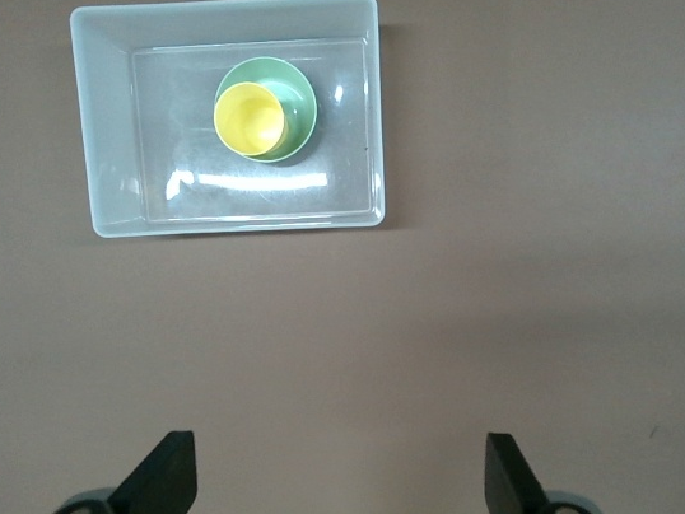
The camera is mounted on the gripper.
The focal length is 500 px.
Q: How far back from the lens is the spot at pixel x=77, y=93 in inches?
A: The depth is 25.4 inches.
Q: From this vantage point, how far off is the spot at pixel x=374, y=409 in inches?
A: The camera is 25.8 inches from the spot at pixel x=374, y=409.
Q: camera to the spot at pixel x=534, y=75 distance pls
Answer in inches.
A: Approximately 23.8 inches.
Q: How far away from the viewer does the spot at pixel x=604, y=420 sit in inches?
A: 25.0 inches.
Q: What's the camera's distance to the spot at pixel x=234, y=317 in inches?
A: The depth is 25.9 inches.
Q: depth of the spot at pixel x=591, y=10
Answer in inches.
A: I'd estimate 23.3 inches.
